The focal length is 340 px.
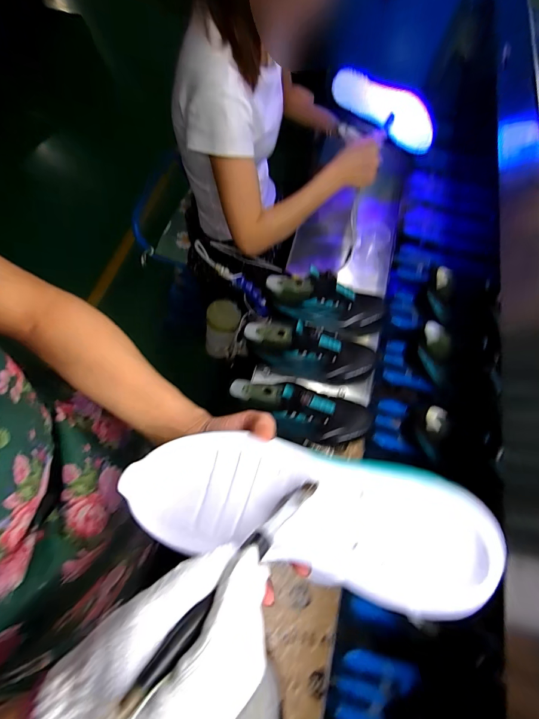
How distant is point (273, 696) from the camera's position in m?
0.46

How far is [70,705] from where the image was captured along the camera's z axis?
0.622 ft

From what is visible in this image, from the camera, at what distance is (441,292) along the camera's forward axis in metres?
0.69

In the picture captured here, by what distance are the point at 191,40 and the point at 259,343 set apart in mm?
506

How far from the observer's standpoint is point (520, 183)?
2.163 ft

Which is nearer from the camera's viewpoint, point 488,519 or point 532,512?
point 488,519

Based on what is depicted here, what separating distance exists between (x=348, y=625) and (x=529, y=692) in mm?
244

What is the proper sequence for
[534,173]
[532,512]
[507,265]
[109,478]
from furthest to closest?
[507,265]
[534,173]
[532,512]
[109,478]

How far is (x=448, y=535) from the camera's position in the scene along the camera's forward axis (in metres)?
0.23

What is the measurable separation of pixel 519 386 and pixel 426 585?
0.49 metres

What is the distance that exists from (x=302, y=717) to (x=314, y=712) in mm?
17

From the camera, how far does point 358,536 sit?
0.25 m

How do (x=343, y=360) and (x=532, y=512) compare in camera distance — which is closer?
(x=532, y=512)

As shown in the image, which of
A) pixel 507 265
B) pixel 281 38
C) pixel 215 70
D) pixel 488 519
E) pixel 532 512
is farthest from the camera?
pixel 281 38

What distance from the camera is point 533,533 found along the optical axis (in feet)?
1.60

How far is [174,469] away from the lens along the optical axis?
29.5 centimetres

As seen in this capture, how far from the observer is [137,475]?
0.941ft

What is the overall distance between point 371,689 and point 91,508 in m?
0.53

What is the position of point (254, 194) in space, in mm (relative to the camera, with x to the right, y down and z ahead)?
(-29, -310, 633)

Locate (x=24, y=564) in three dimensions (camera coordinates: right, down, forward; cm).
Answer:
(-17.2, 14.4, 23.6)

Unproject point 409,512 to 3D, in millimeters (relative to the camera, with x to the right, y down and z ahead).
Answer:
(100, 109, 240)

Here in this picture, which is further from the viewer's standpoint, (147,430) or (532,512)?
(532,512)

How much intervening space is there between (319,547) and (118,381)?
244 mm
